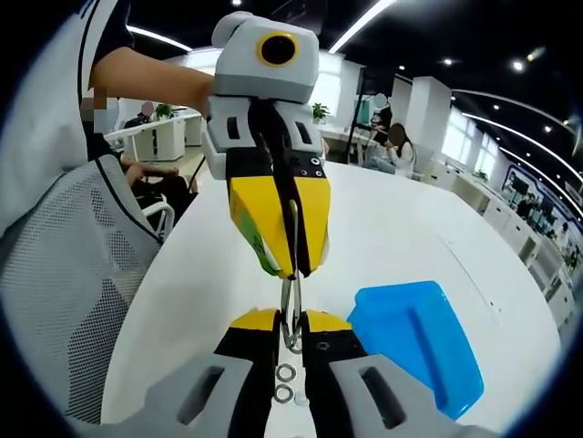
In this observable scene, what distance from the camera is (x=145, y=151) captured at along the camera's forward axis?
260.6cm

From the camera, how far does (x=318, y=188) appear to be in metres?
0.10

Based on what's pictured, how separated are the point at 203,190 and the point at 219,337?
1.099 feet

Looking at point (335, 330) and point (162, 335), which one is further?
point (162, 335)

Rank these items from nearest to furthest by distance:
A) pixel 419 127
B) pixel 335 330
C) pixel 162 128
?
pixel 335 330 → pixel 162 128 → pixel 419 127

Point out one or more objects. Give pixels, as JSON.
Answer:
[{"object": "mesh chair", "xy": [55, 302]}]

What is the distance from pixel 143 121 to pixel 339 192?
3679mm

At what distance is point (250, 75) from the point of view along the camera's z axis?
101 mm

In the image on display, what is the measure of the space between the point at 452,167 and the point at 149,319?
3804 millimetres

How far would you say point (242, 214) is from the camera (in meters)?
0.09

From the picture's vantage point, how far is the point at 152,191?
68.7 cm

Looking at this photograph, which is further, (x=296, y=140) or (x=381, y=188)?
(x=381, y=188)

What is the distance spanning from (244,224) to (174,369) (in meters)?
0.16

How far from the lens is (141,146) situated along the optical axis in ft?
8.31

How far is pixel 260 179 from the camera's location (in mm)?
89

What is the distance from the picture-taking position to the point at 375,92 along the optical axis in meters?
1.42

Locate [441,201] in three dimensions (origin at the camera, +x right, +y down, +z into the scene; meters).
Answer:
(0.620, -0.093, 0.629)

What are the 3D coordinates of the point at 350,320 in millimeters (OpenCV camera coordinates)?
(59, 101, 176)
